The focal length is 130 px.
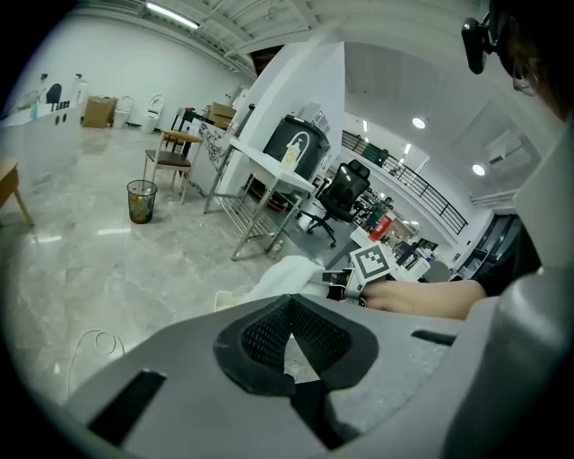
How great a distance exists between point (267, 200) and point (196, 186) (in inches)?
43.35

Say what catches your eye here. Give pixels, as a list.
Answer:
- towel (282,273)

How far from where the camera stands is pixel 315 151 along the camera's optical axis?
1.378 meters

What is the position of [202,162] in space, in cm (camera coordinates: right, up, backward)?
(-91.3, 68.1, -121.6)

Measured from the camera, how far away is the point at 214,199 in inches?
63.68

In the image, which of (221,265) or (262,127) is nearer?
(221,265)

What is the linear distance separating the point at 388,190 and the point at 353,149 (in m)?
2.664

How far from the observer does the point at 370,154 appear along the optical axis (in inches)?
214.44

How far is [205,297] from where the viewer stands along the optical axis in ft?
2.307

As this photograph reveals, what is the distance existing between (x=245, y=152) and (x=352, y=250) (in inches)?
36.79

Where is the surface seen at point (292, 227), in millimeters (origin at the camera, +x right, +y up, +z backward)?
(48, -4, -1515)

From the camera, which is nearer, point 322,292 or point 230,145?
point 322,292

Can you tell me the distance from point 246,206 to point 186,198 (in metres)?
0.700

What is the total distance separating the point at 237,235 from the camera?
1341 mm

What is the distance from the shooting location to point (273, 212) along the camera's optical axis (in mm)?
1545

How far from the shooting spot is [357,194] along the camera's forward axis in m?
1.814

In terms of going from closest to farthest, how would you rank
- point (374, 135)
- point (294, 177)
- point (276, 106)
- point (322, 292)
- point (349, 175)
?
point (322, 292) < point (294, 177) < point (276, 106) < point (349, 175) < point (374, 135)

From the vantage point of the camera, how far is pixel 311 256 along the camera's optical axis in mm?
1205
